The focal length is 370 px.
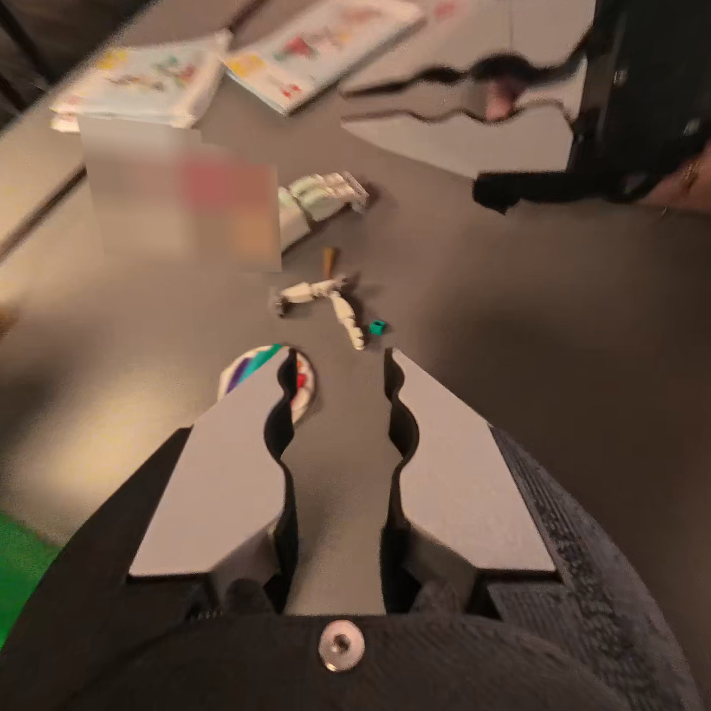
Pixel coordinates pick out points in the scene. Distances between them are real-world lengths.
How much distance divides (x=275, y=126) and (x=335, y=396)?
0.28 m

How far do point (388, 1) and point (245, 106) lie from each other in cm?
18.4

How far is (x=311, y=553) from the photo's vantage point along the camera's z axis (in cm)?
19.6

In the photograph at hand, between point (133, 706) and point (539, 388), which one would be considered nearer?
point (133, 706)

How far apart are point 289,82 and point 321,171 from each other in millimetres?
121

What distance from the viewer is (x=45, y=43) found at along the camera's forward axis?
2.42 metres

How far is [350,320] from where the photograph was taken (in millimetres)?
249

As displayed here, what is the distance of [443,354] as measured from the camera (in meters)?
0.24

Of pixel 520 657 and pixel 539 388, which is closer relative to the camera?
pixel 520 657

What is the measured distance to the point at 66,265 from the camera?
335 mm

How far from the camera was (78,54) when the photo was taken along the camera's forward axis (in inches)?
89.38

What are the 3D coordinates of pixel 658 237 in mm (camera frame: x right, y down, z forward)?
(191, -72, 251)

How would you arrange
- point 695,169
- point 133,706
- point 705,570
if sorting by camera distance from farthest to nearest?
1. point 695,169
2. point 705,570
3. point 133,706

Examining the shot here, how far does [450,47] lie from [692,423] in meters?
0.21

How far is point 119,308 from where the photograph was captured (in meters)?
0.30

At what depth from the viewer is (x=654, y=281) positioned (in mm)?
237

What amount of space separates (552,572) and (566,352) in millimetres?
193

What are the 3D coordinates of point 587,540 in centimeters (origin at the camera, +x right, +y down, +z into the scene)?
(4.2, 3.4, 6.6)

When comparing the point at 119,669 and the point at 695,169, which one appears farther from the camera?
the point at 695,169

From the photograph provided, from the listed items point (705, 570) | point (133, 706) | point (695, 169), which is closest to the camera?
point (133, 706)

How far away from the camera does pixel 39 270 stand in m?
0.34

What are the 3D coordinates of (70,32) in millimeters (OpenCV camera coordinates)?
(-1722, -1917, 2418)

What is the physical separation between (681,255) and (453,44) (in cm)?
19.1
